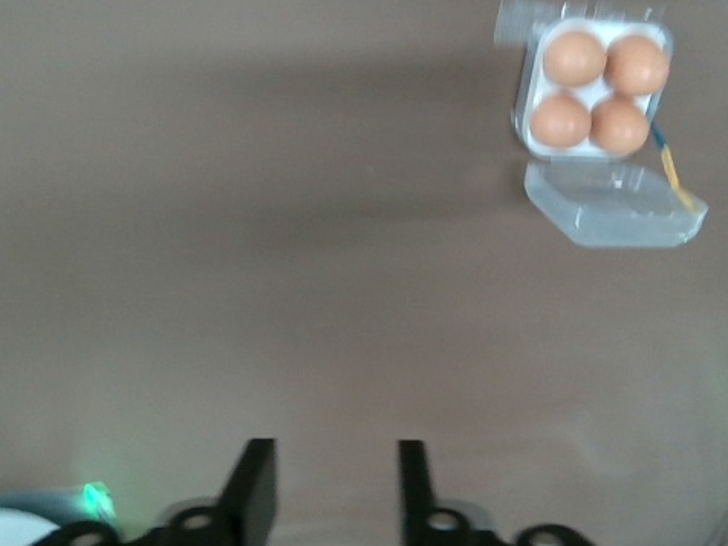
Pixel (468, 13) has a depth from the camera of 42 centimeters.
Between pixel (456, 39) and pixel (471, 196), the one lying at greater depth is pixel (471, 196).
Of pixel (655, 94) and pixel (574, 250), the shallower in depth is pixel (655, 94).
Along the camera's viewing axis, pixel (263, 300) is 53 centimeters out.
